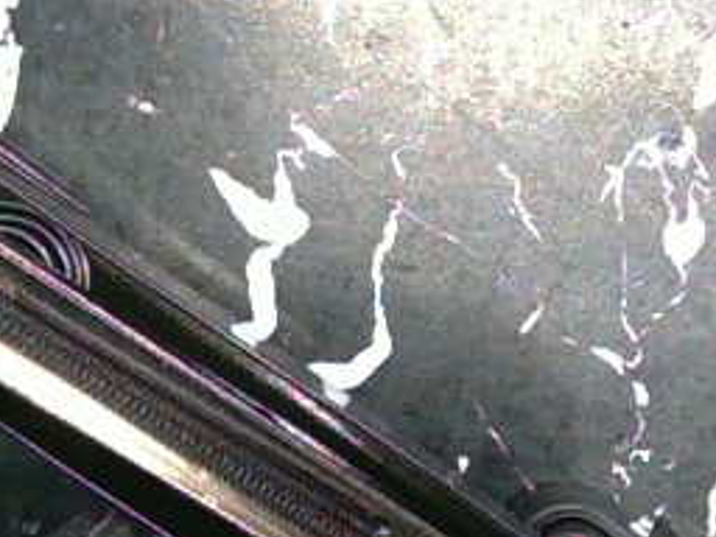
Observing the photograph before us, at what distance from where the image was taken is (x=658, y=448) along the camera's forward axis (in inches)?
6.67

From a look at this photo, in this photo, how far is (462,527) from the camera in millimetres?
156

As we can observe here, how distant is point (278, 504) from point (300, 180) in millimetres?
41

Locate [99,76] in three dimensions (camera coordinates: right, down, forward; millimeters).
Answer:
(-31, -23, 150)

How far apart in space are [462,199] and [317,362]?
2.9 cm

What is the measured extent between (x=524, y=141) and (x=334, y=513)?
54 mm

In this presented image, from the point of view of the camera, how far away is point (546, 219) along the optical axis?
0.162 metres

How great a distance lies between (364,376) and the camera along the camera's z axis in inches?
6.35

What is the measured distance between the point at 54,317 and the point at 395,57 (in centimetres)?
5.3

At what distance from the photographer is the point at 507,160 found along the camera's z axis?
0.159 m

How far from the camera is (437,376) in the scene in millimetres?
163

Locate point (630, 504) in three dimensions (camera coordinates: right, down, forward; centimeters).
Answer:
(3.9, 3.4, 17.0)

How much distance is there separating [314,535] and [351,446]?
0.041ft

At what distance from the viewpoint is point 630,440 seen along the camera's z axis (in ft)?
0.552

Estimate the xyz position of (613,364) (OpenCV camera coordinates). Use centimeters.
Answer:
(3.6, 1.3, 16.6)

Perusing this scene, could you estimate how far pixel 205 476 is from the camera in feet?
0.491

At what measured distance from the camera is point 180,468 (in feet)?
0.489

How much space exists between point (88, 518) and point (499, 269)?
0.062 m
